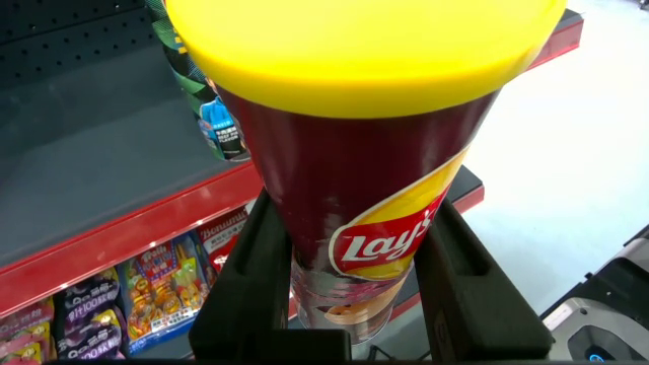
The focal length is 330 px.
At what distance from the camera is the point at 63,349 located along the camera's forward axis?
1.999ft

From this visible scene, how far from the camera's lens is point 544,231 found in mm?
1336

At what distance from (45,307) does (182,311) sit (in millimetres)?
286

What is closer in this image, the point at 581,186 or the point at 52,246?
the point at 52,246

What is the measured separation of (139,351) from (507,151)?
5.220 ft

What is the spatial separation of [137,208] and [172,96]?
171mm

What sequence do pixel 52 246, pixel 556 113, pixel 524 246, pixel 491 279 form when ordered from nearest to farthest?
pixel 491 279 < pixel 52 246 < pixel 524 246 < pixel 556 113

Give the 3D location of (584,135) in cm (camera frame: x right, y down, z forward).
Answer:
(125.6, -26.4, 160.5)

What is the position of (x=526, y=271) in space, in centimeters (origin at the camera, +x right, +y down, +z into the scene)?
(75.8, 30.9, 124.9)

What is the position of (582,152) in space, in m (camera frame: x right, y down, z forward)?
(1.204, -0.174, 1.550)

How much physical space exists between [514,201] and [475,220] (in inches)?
8.57

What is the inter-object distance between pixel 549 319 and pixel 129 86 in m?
0.615

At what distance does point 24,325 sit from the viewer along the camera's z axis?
627 mm

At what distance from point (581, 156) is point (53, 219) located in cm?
190.9

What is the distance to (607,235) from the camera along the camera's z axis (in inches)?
52.37

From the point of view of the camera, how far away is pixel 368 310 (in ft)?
0.354

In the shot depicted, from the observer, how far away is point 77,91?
1.385 feet

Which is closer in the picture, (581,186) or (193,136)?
(193,136)

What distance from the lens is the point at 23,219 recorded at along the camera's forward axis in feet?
0.958

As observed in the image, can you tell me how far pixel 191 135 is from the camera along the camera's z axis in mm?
352

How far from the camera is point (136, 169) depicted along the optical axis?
32.2 centimetres

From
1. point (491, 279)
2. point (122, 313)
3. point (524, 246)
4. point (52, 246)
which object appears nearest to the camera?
point (491, 279)

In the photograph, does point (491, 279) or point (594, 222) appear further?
point (594, 222)
